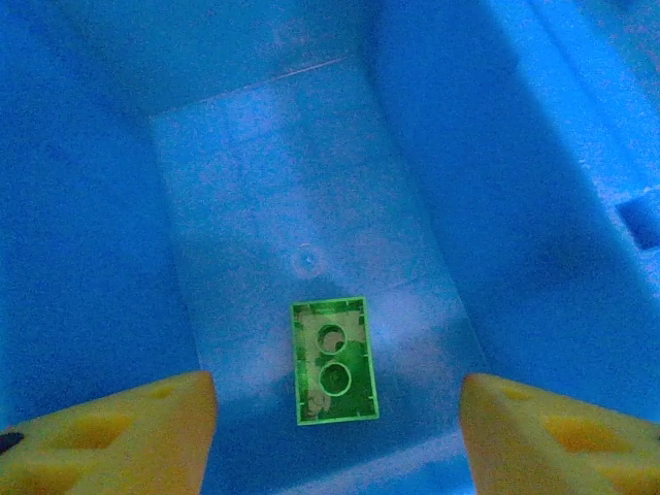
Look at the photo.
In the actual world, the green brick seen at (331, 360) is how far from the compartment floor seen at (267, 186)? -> Looks like 3.8 in.
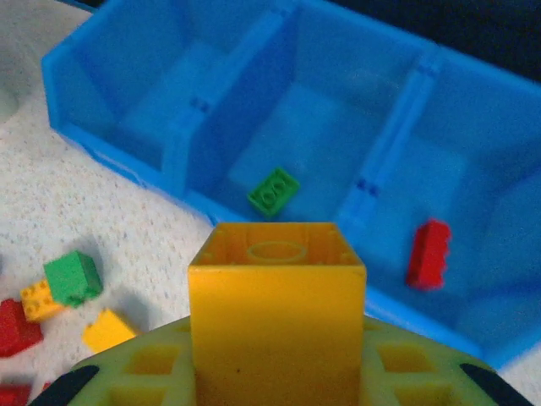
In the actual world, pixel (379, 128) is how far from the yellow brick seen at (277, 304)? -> Looks like 14.9 in.
